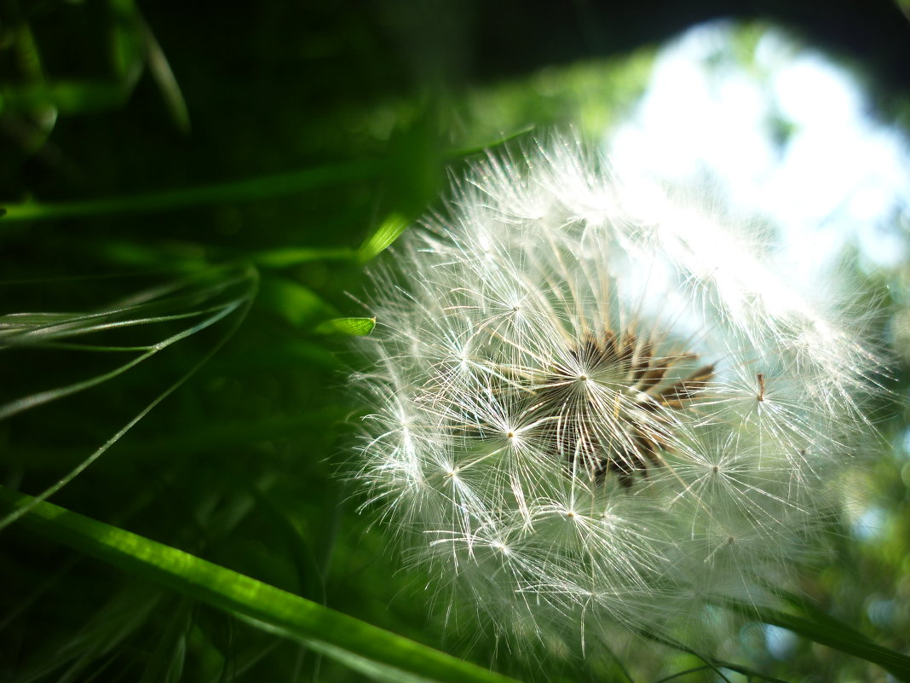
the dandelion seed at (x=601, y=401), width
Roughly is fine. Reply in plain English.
Maybe 4 cm.

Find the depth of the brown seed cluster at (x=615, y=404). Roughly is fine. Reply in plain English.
About 6 cm from the camera.

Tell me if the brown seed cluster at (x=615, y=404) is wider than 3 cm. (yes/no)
no

